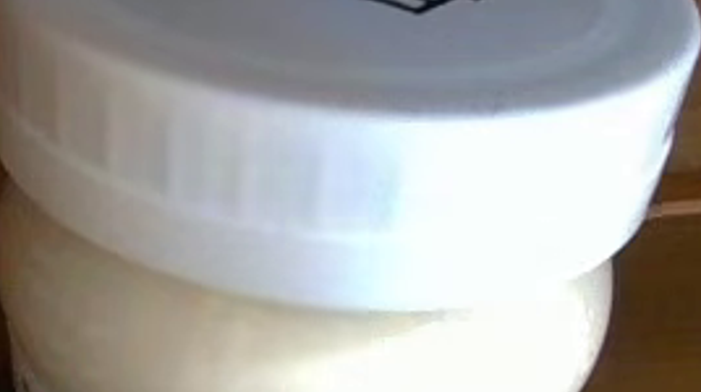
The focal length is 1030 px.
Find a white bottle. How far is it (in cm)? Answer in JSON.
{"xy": [333, 113], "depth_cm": 5.8}
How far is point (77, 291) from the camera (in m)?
0.07
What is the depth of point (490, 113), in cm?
6.0
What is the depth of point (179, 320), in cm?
6.9
